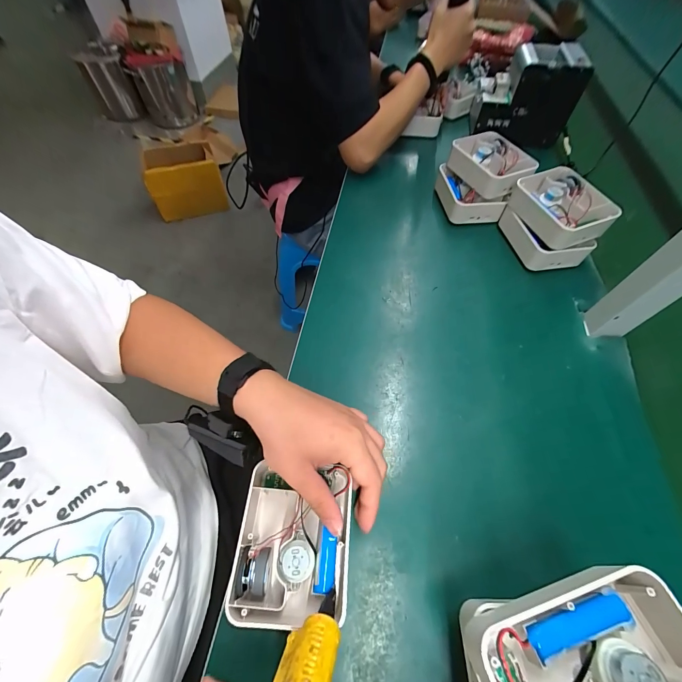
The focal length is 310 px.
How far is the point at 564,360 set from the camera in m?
0.419

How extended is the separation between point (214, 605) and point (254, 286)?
136.5cm

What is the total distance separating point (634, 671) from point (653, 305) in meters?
0.366

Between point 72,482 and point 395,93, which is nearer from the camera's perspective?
point 72,482

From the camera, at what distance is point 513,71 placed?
0.646m

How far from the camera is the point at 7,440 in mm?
225

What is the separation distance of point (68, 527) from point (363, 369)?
1.046 feet

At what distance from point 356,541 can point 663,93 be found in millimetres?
922

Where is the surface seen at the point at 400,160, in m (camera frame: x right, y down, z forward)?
(0.134, -0.406, 0.699)

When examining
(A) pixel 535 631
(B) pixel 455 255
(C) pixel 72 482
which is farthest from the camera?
(B) pixel 455 255

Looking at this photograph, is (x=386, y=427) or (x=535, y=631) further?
(x=386, y=427)

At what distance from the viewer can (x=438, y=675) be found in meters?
0.263

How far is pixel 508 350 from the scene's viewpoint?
0.432 metres

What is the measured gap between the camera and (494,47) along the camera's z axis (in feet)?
2.916

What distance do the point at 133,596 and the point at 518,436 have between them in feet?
1.427

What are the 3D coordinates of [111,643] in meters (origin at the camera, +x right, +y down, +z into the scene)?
(-0.200, 0.265, 0.271)

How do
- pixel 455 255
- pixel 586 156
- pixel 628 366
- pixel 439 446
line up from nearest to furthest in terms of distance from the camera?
pixel 439 446 → pixel 628 366 → pixel 455 255 → pixel 586 156

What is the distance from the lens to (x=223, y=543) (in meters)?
0.396

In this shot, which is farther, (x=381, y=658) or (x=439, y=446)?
(x=439, y=446)

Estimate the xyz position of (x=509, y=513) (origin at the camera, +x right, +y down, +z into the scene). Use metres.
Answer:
(0.178, 0.181, 0.327)

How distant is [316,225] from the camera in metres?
0.844

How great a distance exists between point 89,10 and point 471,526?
265.8cm

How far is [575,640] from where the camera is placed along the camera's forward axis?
19.1cm
